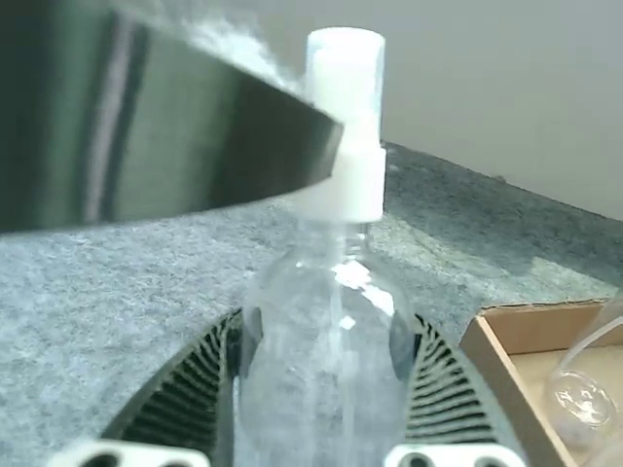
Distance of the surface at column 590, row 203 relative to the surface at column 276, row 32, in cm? 36.2 centimetres
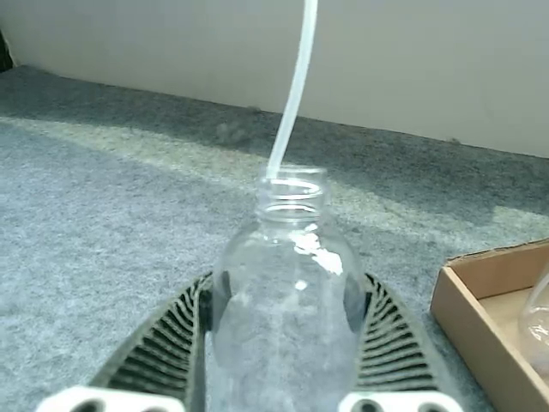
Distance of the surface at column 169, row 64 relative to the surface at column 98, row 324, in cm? 40.1 centimetres
